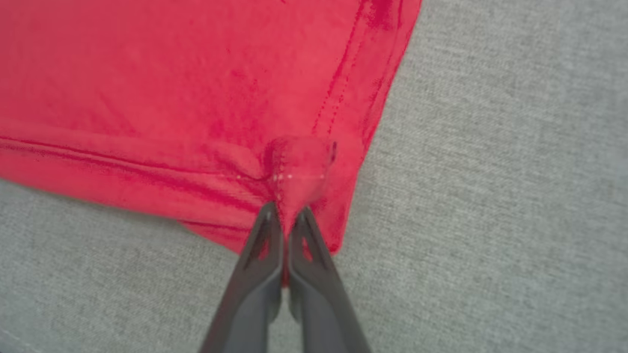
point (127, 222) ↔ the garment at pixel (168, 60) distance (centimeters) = 6.7
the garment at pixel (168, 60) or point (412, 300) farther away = garment at pixel (168, 60)
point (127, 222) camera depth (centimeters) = 13.4
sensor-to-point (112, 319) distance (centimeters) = 13.1
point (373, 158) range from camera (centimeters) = 13.5
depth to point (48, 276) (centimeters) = 13.5
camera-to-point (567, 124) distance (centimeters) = 13.5
